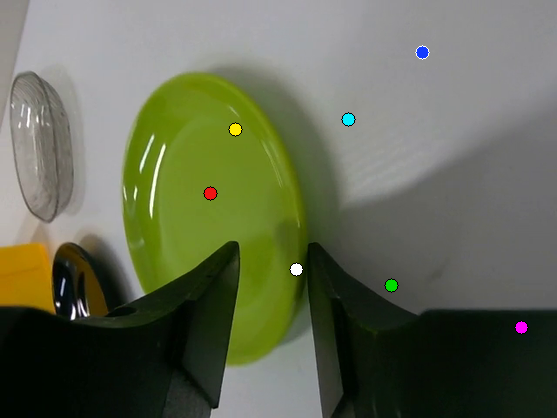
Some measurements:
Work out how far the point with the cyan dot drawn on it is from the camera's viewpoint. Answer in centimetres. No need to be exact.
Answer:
13
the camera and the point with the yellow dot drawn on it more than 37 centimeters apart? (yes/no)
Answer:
No.
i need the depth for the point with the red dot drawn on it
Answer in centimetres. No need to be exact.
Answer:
18
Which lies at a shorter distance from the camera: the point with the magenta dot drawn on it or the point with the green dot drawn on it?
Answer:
point with the magenta dot drawn on it
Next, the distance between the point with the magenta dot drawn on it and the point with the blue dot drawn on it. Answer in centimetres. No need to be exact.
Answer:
10
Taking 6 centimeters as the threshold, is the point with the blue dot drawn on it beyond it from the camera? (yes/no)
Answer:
Yes.
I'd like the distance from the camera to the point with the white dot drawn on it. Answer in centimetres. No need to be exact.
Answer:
14
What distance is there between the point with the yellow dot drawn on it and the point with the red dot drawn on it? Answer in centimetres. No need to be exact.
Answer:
4
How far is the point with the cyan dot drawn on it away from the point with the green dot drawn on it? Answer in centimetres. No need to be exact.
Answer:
7
